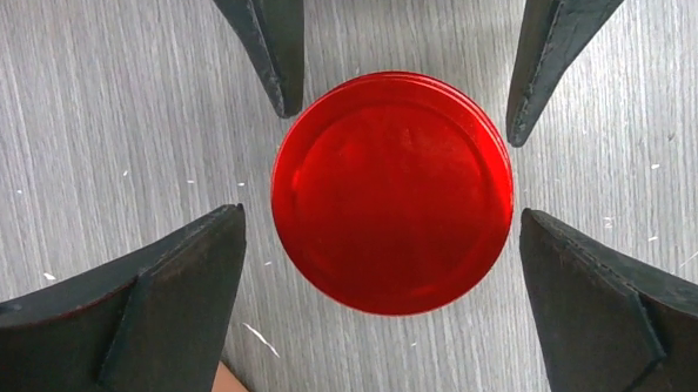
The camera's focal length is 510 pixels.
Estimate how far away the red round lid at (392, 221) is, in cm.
13.2
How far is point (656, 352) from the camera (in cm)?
7.5
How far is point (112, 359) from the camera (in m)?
0.078
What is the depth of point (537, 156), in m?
0.241
